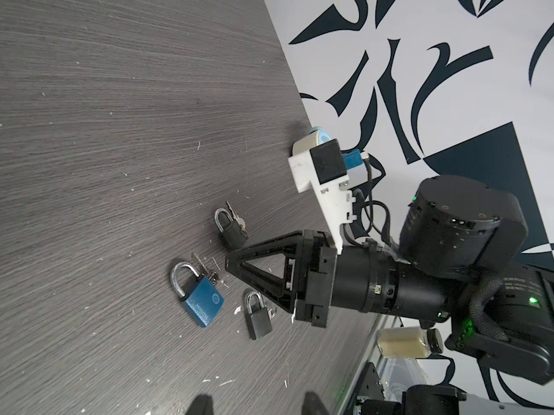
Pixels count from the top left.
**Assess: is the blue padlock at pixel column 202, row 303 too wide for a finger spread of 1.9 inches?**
No

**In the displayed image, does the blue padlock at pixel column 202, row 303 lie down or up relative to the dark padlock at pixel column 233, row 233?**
down

